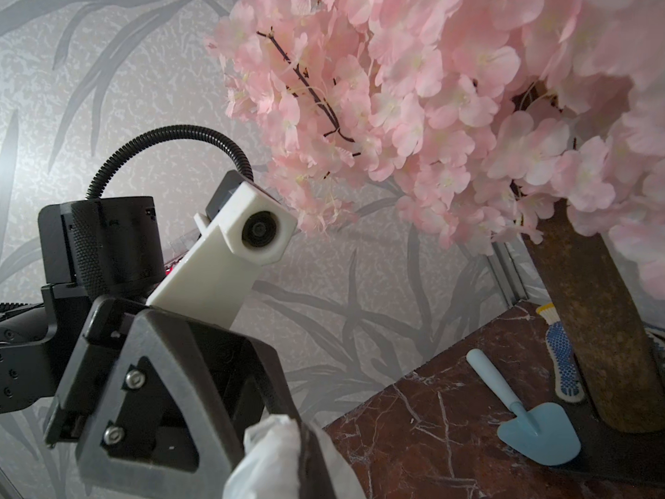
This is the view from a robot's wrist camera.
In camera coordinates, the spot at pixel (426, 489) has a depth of 37.6 centimetres.
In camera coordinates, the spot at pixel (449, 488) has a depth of 36.6 centimetres.
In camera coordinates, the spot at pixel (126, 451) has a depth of 11.3 centimetres.
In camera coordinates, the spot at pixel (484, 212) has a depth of 27.0 centimetres.
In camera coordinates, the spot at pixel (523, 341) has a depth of 52.5 centimetres.
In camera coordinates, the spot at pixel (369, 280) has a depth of 62.8 centimetres.
